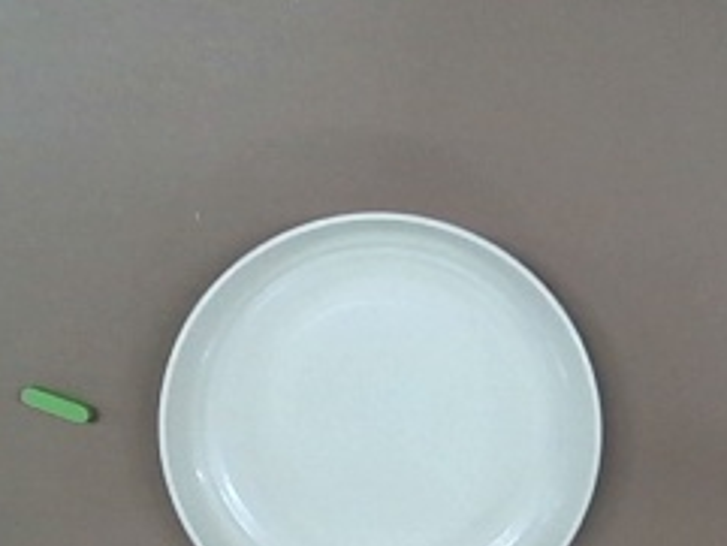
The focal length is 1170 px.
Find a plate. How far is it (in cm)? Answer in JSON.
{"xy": [378, 393], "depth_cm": 54.2}
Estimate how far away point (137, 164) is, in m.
0.530
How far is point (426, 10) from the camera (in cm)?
51.4
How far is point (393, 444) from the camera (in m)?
0.546
